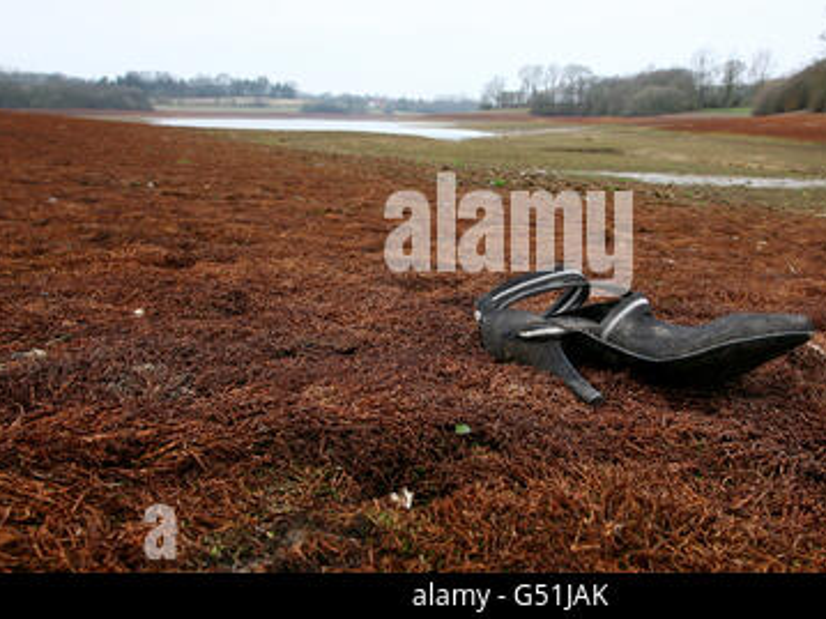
Quick check: width of the black high-heeled shoe at x=624, y=334? In mm, please.
Width-wise, the black high-heeled shoe at x=624, y=334 comes in at 81mm.
Tell me the actual length of the black high-heeled shoe at x=624, y=334. In mm, please.
The actual length of the black high-heeled shoe at x=624, y=334 is close to 237mm.
How far away from the viewer does the shoe strap at x=539, y=286 sit? In mm, please.
The image puts the shoe strap at x=539, y=286 at a depth of 488mm.
Distance of the shoe strap at x=539, y=286 relative to the black high-heeled shoe at x=624, y=334? In mm, please.
The direct distance between the black high-heeled shoe at x=624, y=334 and the shoe strap at x=539, y=286 works out to 73mm.
